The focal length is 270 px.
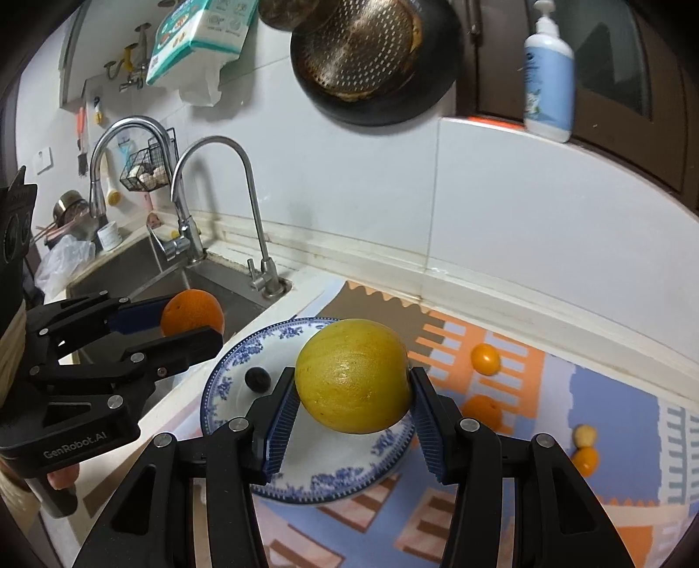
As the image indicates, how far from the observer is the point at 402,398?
3.82 inches

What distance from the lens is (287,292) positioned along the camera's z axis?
1.377 ft

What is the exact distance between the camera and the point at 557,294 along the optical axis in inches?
10.73

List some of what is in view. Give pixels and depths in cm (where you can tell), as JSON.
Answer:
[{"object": "small orange fruit", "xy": [485, 358], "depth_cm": 25.9}, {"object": "patterned mat", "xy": [612, 393]}, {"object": "yellow-green round fruit", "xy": [353, 375], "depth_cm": 9.3}, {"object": "blue-rimmed plate", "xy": [331, 478], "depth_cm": 18.2}]

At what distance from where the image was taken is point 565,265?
0.816 ft

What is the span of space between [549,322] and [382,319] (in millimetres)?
226

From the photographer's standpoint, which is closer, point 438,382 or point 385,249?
point 438,382

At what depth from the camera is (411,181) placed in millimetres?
306

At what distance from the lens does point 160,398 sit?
25.3cm

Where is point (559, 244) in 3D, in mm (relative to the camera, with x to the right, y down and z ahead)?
(239, -66, 241)

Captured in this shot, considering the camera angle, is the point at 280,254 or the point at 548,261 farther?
the point at 280,254

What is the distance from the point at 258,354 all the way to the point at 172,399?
0.123m

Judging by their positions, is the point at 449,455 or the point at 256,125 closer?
the point at 449,455

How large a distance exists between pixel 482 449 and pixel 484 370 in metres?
0.227

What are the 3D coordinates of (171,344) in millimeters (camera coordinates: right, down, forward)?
(-87, 21, 107)

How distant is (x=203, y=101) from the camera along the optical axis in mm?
329

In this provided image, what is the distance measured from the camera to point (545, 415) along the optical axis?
21.5 centimetres

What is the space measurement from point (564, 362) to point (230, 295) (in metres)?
0.522
